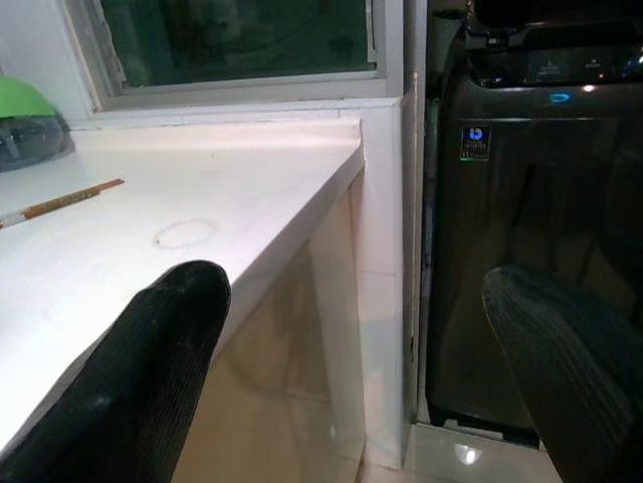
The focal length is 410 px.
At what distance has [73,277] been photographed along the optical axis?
1.107 ft

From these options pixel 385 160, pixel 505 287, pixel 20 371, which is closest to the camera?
pixel 505 287

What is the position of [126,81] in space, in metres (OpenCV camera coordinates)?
(-0.393, -0.317, 0.802)

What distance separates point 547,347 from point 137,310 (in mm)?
75

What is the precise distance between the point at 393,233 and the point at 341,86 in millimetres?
246

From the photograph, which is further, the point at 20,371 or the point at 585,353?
the point at 20,371

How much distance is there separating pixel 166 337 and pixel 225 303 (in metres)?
0.03

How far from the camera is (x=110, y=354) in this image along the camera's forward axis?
6.4 centimetres

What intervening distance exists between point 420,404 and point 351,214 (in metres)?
0.64

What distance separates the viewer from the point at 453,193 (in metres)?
0.75

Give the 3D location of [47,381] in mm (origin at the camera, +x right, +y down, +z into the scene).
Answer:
(-163, 82, 238)

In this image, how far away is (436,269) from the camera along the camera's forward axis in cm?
83.9

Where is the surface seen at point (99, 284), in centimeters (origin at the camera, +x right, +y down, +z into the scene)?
(-17.8, 3.4, 32.2)

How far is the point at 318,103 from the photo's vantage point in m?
0.61

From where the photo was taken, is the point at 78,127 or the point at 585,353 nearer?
the point at 585,353

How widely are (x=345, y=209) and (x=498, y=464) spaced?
733 mm

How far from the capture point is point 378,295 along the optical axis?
745 millimetres

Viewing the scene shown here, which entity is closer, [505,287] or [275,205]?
[505,287]

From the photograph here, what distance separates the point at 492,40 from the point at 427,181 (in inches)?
9.71

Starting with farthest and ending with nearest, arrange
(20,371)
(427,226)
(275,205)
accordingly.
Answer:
(427,226) → (275,205) → (20,371)

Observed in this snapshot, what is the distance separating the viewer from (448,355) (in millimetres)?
960

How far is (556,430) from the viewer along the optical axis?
2.81 inches

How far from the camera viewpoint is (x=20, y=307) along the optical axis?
0.31 metres
